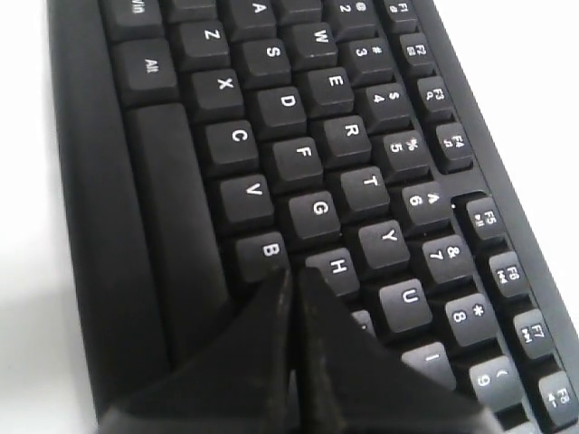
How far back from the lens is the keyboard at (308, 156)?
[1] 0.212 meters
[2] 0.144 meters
[2]
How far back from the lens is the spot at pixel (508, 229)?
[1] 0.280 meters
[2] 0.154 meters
[2]
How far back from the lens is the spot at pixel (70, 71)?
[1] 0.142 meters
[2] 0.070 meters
[1]
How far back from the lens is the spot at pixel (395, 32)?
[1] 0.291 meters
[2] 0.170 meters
[2]
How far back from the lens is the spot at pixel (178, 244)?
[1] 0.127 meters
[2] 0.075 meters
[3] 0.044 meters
[1]
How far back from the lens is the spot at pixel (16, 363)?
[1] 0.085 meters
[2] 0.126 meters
[2]
